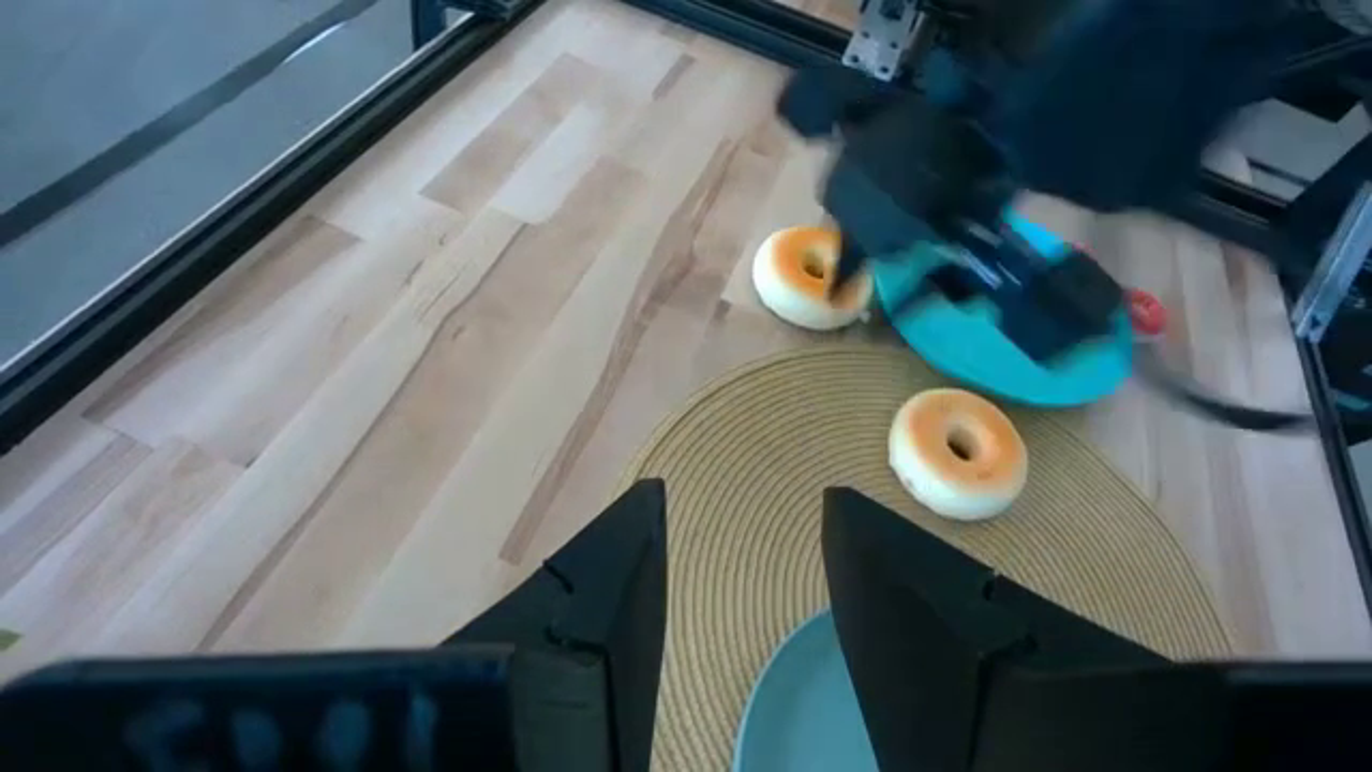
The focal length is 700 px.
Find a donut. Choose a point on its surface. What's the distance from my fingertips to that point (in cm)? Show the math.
Where the fingertips would meet: pixel (756, 514), depth ≈ 11.0 cm
Donut: pixel (959, 457), depth ≈ 42.1 cm
Ahead = object depth − fingertip depth = 42.1 − 11.0 = 31.1 cm
Right of the fingertips ≈ 15.2 cm
Down from the fingertips ≈ 2.0 cm
Distance = √(ahead² + right² + down²) = √(31.1² + 15.2² + 2.0²) = 34.7 cm
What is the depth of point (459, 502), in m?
0.35
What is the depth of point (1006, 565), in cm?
39.4
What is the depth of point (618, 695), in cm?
5.8
